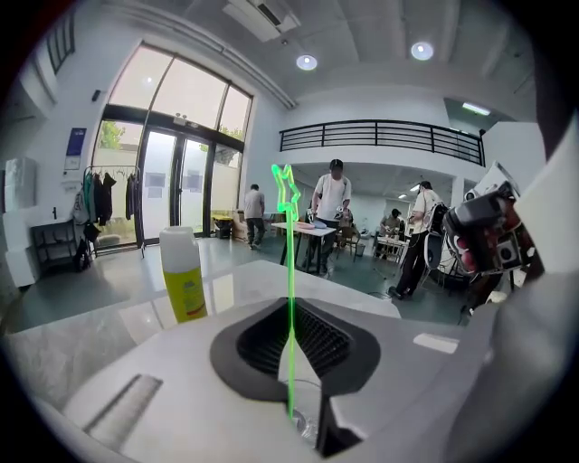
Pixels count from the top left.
How far does the spot at [294, 132] sit from the spot at [251, 269]? (in metres)
4.83
Determine the distance from the spot at [190, 262] to the spot at [308, 176]. (in metres)
6.55
How much distance lies between the spot at [237, 199] and the spot at [368, 249], point to point? (in metres)
4.29
Is it more than 10 m from the camera to the spot at [308, 176]? Yes or no?
No
Which sits in front relative to the camera, the spot at [368, 143] or the spot at [190, 262]?
spot at [190, 262]
Find the distance between the spot at [251, 269] and the camera. (in metres)
0.57
What's the distance from my viewpoint to the spot at [294, 132]? (in metres)
3.94
